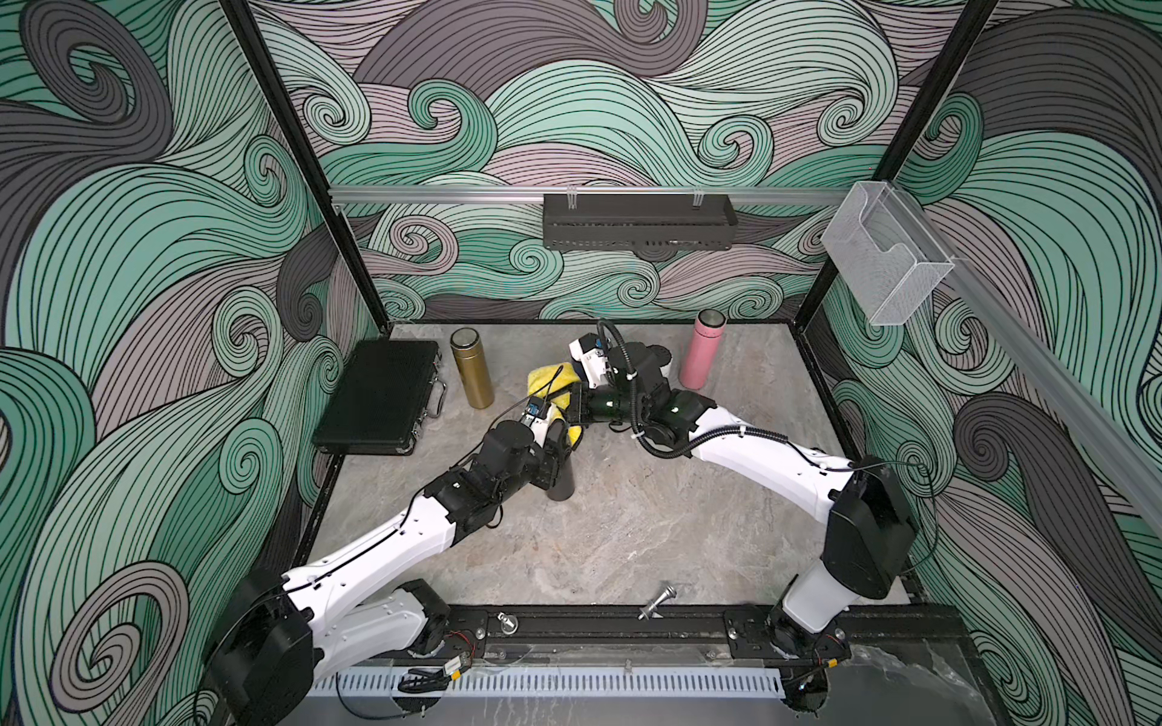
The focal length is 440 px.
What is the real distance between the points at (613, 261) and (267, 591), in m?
0.94
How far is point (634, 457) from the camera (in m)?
0.98
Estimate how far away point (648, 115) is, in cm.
86.2
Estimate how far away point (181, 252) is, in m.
0.63
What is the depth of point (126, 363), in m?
0.56
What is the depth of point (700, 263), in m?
1.15
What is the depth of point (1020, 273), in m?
0.67
